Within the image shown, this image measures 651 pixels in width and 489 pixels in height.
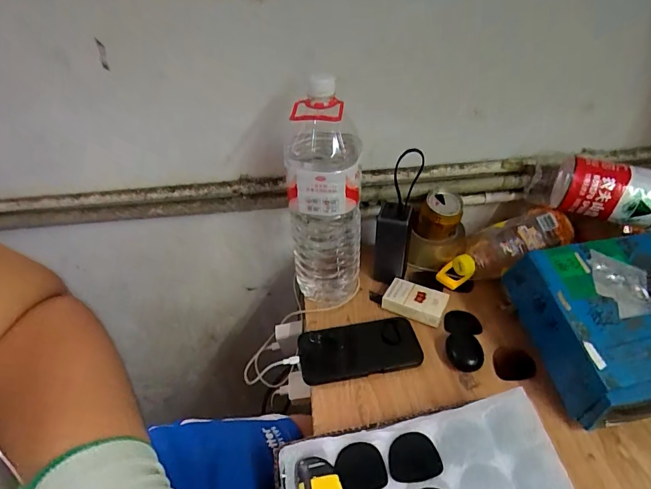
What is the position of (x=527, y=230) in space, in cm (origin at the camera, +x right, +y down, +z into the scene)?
(30.6, -2.2, 60.5)

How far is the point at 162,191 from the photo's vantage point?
24.89 inches

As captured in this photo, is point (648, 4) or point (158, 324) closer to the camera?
point (648, 4)

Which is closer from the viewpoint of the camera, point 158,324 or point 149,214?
point 149,214

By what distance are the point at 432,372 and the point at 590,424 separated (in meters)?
0.182

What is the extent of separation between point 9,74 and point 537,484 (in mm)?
791

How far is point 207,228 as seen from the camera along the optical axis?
2.241 ft

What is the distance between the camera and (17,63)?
1.746ft

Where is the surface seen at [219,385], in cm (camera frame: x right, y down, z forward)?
(-27.6, 36.6, 103.7)

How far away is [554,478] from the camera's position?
1.236ft

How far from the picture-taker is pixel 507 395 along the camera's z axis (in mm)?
427

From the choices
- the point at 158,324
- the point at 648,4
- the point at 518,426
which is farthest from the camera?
the point at 158,324

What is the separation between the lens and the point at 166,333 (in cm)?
88.5

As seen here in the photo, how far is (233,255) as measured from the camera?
2.451 feet

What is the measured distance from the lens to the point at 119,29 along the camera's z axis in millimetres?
603

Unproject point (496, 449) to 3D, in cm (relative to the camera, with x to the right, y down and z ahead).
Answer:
(17.3, 20.7, 40.5)

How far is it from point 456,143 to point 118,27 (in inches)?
23.66

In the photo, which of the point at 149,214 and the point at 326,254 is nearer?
the point at 326,254

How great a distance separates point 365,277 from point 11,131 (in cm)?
58.1

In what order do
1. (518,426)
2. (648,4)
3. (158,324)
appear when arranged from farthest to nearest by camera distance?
(158,324)
(648,4)
(518,426)

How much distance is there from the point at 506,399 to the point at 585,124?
603mm

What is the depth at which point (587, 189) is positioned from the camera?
587mm

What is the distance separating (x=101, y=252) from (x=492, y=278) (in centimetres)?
67.0
